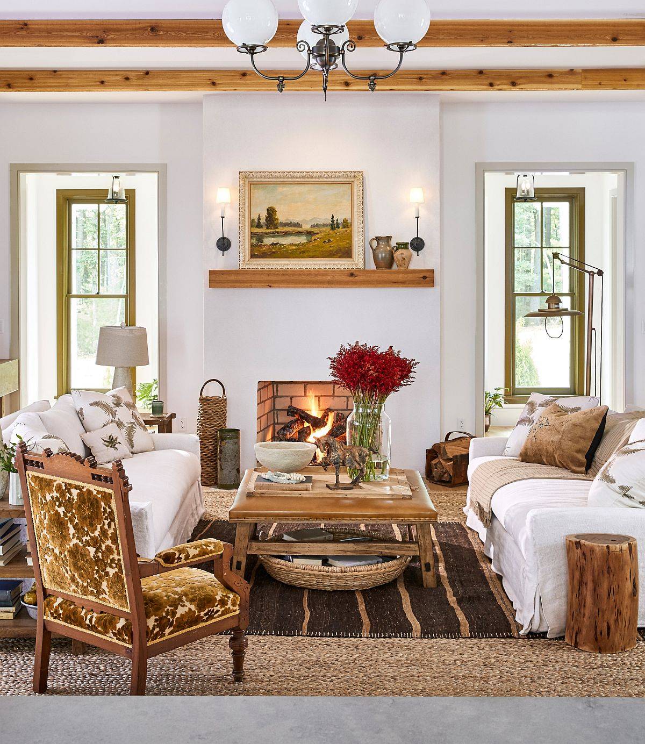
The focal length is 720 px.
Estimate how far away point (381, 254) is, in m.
5.734
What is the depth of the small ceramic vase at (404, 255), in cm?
575.8
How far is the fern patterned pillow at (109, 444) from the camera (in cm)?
421.9
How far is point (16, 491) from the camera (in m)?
2.752
